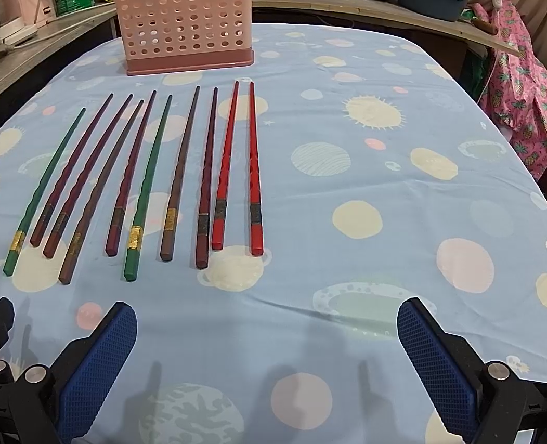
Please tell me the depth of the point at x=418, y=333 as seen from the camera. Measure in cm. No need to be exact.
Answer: 10 centimetres.
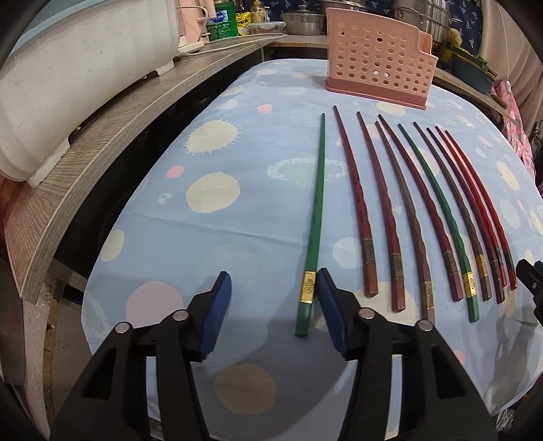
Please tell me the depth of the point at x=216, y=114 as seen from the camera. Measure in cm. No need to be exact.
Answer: 25 centimetres.
